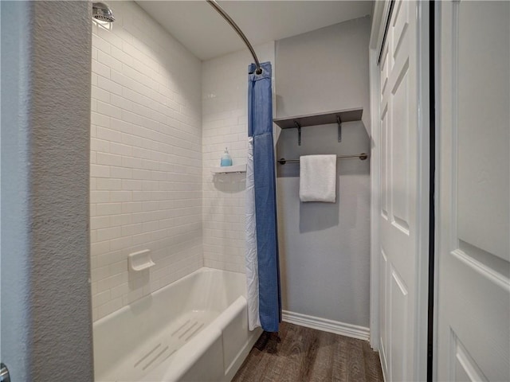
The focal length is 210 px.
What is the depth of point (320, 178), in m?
1.694
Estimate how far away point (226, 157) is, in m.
2.037
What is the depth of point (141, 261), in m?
1.546
